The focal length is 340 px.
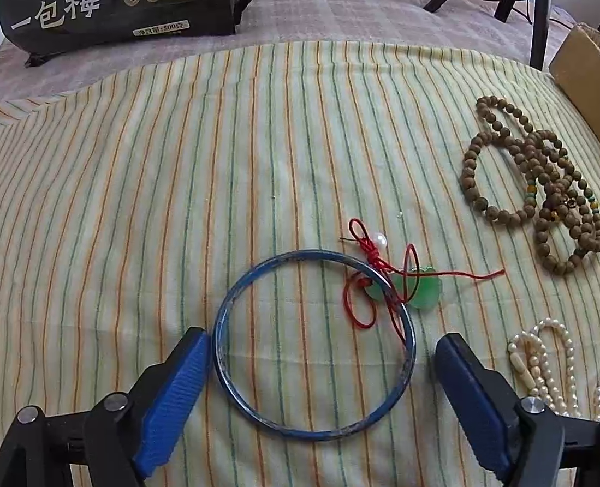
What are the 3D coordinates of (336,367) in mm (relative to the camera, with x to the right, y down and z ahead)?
(12, 43, 112)

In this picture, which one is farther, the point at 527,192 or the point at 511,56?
the point at 511,56

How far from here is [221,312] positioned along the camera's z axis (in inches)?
4.63

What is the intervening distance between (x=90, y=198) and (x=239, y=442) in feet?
0.411

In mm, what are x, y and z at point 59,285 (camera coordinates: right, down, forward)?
(-105, 18, 118)

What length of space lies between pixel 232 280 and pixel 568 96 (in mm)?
311

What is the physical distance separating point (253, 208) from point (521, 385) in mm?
136

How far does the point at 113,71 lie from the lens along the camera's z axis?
0.631 ft

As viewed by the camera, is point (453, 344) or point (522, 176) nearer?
point (453, 344)

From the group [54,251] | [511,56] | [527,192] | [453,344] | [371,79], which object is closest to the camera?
[453,344]

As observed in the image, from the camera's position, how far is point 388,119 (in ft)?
0.554

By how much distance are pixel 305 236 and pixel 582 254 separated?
5.65 inches

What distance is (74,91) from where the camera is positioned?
0.577ft

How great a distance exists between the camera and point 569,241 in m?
0.138

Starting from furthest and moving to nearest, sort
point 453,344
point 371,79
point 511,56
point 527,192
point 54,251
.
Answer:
point 511,56 → point 371,79 → point 527,192 → point 54,251 → point 453,344

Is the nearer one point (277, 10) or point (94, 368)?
point (94, 368)

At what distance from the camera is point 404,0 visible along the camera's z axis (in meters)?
0.269

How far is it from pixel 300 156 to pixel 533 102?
0.191 m

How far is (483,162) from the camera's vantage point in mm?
159

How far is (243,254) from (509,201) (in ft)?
0.437

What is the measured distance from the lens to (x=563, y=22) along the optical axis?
34.8 centimetres

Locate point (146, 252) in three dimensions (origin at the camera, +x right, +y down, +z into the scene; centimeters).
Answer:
(-6.3, 0.3, 12.8)

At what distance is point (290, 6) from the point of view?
0.796 ft
